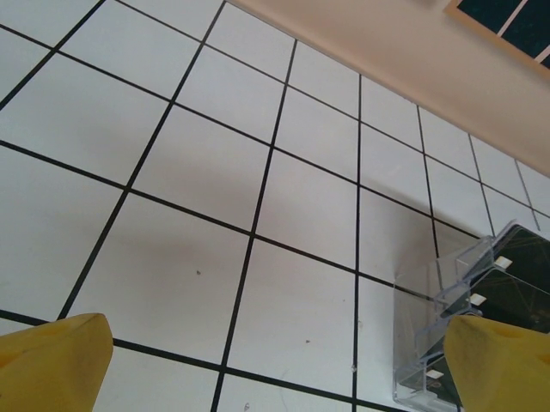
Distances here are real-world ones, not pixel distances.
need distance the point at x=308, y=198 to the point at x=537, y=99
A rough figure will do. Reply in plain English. Straight line: 0.43 m.
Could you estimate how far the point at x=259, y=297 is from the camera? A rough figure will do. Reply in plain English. Roughly 0.25 m from the viewpoint.
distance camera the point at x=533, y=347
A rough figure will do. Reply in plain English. I'd say 0.07 m.
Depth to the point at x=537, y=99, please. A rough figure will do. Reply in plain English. Estimated at 0.50 m.
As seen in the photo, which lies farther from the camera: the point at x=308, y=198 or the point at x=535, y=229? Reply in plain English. It would be the point at x=535, y=229.
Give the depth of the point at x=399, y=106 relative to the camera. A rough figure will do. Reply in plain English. Maybe 0.47 m.
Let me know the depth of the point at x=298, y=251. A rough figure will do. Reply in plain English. 0.28 m, roughly.
